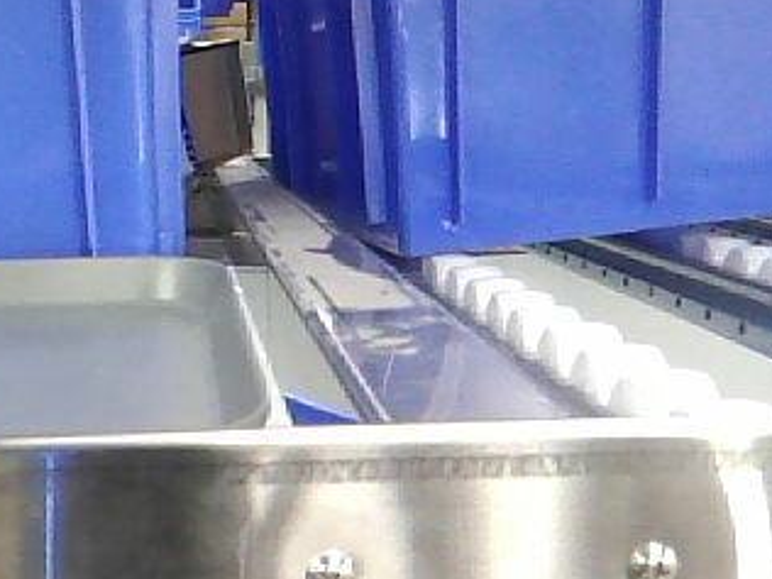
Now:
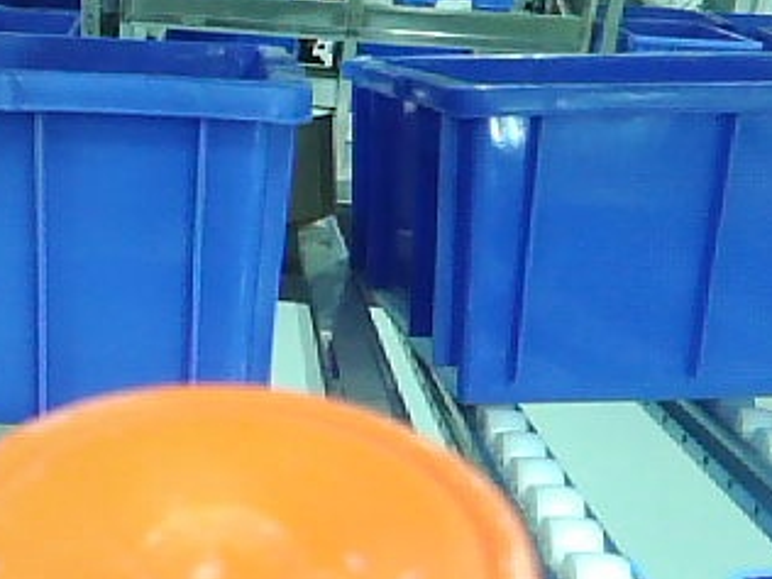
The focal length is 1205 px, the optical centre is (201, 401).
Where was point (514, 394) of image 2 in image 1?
[460, 239]
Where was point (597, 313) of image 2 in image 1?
[541, 137]
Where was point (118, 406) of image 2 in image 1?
moved
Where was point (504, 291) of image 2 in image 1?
[437, 119]
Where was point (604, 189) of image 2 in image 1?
out of view
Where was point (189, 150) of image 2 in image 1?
out of view
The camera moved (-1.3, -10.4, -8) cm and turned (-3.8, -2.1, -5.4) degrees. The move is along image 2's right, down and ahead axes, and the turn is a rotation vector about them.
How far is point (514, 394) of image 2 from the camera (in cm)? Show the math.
In image 1: (460, 239)
Lens distortion: small
Corrected for the turn = (460, 239) rotated by (3.8, 2.1, 5.4) degrees = (528, 183)
Parallax in y = 183 - 394 = -211 px
Pixels from centre = 183 - 401 = -218 px
Depth = (focal length * move down - pixels from centre * move ahead) / parallax = (1205 * (-10.4) - (-218) * (-8)) / (-211) = (-12532 - 1744) / (-211) = -14276 / (-211) = 67.7 cm
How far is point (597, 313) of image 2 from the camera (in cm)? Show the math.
In image 1: (541, 137)
Lens distortion: small
Corrected for the turn = (541, 137) rotated by (3.8, 2.1, 5.4) degrees = (623, 85)
Parallax in y = 85 - 313 = -228 px
Pixels from centre = 85 - 401 = -316 px
Depth = (focal length * move down - pixels from centre * move ahead) / parallax = (1205 * (-10.4) - (-316) * (-8)) / (-228) = (-12532 - 2528) / (-228) = -15060 / (-228) = 66.1 cm
